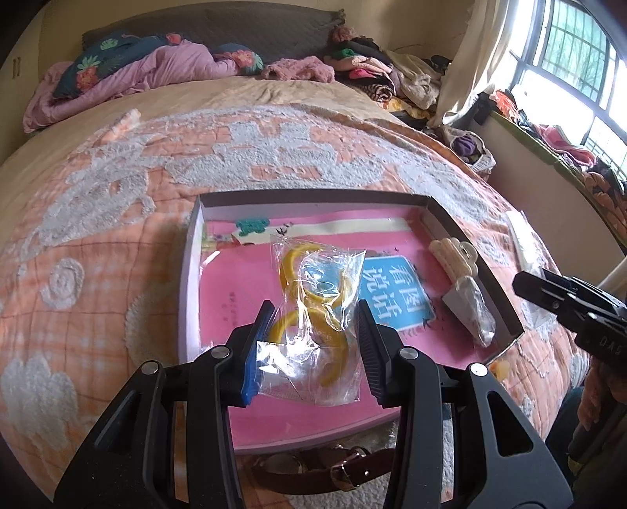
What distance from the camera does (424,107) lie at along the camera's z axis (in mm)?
1307

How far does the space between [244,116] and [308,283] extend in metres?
0.542

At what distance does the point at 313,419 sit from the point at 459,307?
0.168 m

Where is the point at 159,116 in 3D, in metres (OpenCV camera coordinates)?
(-0.428, -0.369, 0.495)

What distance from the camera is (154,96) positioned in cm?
69.9

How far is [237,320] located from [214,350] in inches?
4.18

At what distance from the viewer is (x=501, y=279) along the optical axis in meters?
0.264

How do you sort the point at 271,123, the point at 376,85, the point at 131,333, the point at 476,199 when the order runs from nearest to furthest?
the point at 131,333 → the point at 476,199 → the point at 271,123 → the point at 376,85

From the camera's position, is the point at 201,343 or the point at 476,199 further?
the point at 476,199

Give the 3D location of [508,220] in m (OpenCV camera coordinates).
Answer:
(0.419, -0.062, 0.390)

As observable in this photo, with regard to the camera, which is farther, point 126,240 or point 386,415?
point 126,240

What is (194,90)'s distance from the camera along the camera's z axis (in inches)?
29.53

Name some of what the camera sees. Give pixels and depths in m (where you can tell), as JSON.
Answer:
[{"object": "white comb", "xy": [525, 243]}, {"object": "small clear packet", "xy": [470, 313]}, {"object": "pink-lined tray", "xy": [192, 281], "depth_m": 0.173}, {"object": "blue card", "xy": [396, 290], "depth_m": 0.223}]

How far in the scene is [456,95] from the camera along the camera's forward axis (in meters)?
1.184

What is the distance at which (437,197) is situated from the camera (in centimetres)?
38.6

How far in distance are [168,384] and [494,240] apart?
0.459 m

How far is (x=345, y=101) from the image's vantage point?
83.1 centimetres

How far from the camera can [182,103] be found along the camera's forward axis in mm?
601
